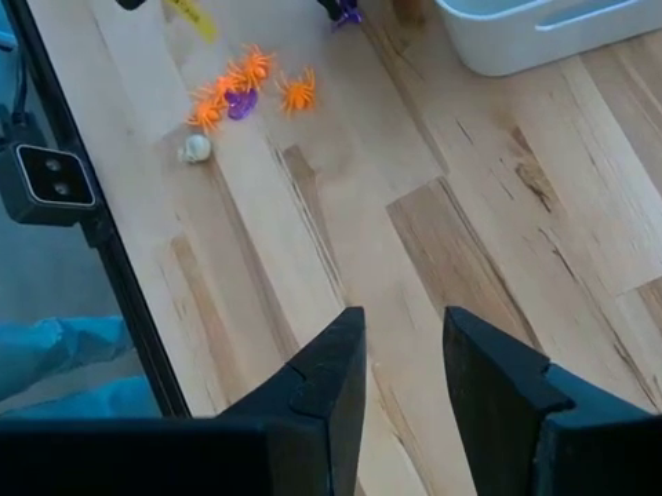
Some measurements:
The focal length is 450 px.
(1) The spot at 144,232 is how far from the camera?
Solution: approximately 13.0 inches
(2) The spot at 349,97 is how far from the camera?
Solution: approximately 10.9 inches
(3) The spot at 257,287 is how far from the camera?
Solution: approximately 11.7 inches
